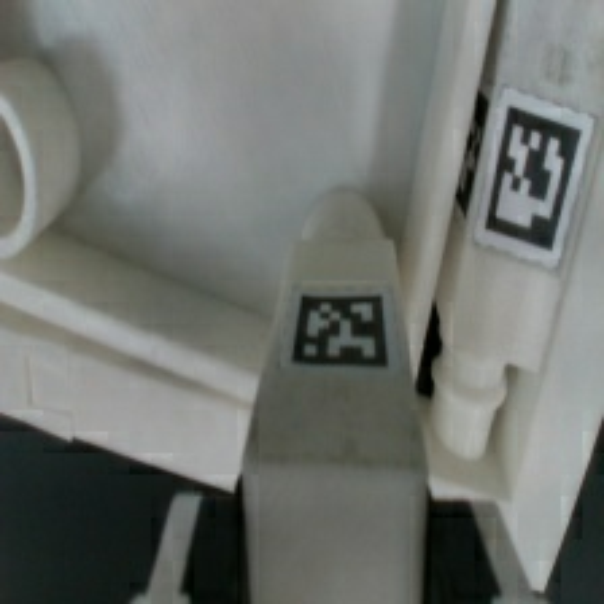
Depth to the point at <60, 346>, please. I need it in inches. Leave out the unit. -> 5.7
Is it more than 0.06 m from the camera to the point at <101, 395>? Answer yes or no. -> yes
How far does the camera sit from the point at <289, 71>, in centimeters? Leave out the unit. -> 13.8
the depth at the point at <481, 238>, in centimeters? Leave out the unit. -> 12.1
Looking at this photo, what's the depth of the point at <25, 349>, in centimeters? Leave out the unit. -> 14.5
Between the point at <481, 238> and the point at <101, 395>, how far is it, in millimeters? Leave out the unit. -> 126
